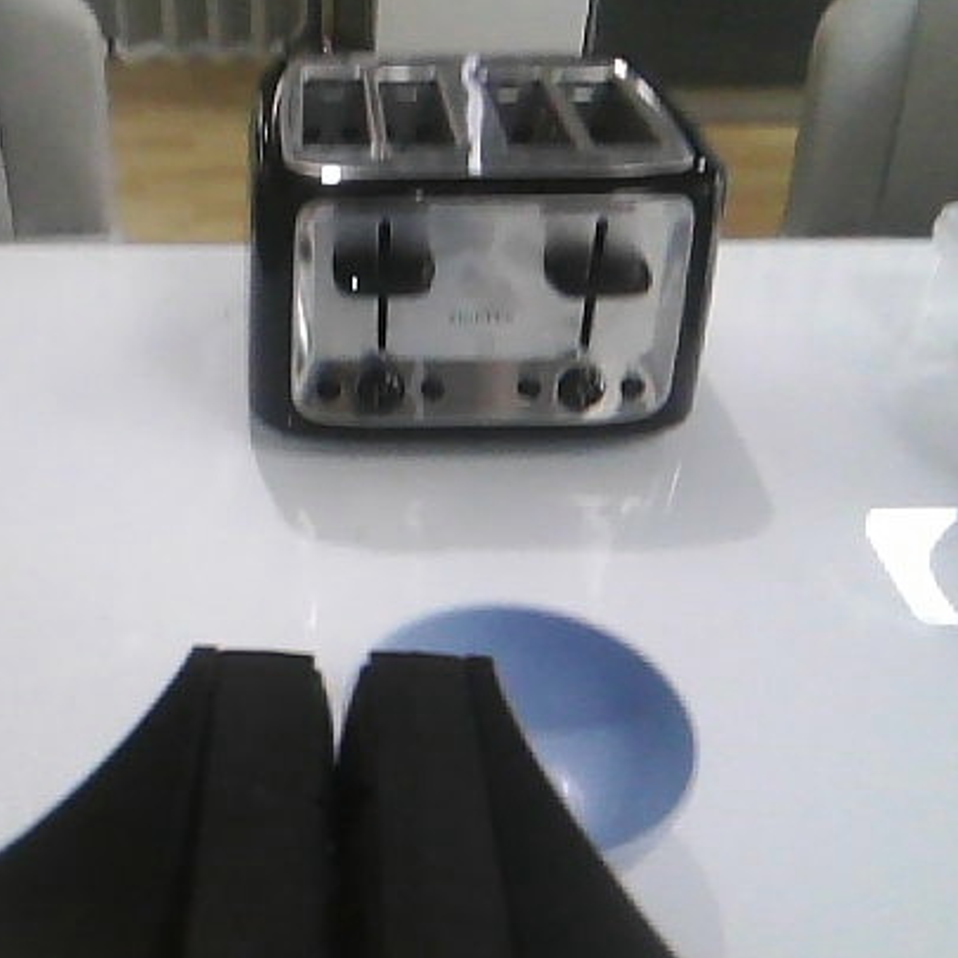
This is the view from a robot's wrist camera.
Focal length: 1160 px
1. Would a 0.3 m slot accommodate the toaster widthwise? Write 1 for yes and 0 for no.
1
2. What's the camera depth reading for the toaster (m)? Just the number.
0.610
